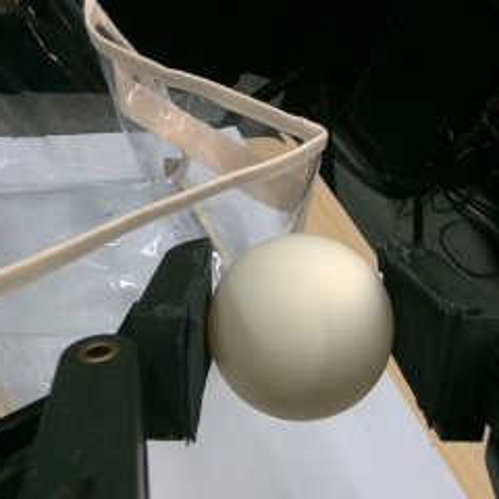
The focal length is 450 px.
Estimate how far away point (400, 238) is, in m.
1.536
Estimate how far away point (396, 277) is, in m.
0.090
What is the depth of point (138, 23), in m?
1.241
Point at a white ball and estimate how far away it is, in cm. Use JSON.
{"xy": [300, 327], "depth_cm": 8.3}
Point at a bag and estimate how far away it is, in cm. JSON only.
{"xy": [17, 184], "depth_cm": 39.7}
